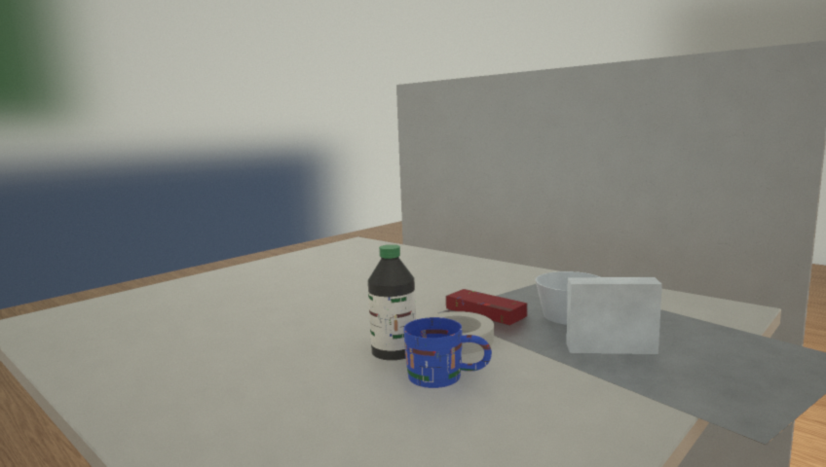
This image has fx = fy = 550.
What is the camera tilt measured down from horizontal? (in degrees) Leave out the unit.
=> 11
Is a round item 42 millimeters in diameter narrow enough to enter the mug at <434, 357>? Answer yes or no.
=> yes
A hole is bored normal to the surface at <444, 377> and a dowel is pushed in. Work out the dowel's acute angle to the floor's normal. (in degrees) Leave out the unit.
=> 85
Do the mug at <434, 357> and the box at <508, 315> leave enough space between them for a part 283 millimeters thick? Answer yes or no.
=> no
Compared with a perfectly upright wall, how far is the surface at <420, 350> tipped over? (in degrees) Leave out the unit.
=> 1
